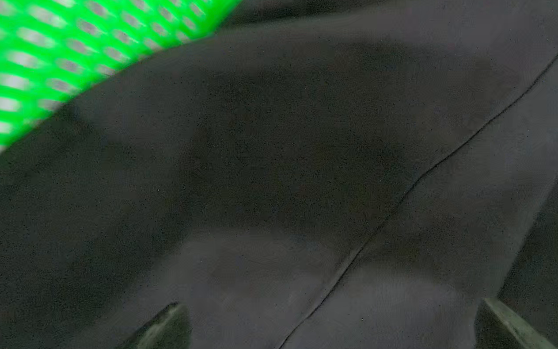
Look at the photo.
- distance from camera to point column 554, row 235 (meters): 0.113
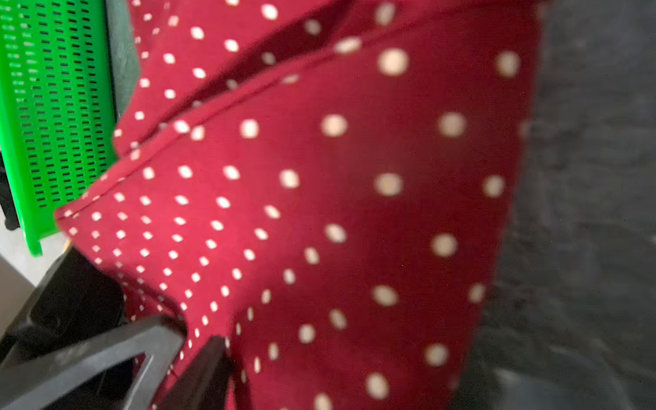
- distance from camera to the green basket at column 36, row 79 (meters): 0.247
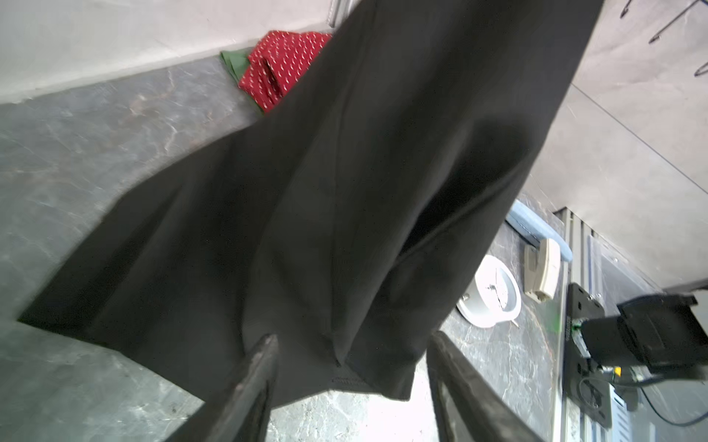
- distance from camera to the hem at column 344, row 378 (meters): 0.253
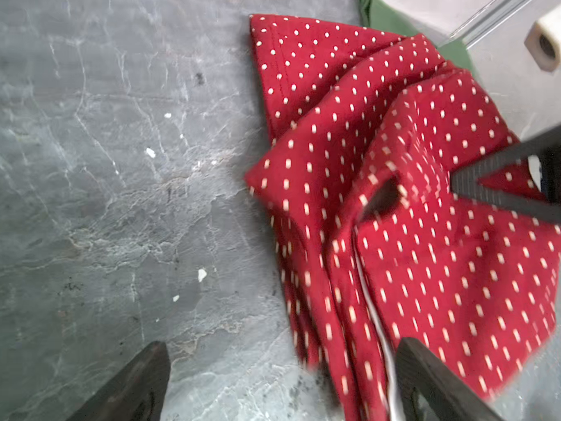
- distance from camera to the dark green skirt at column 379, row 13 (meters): 0.364
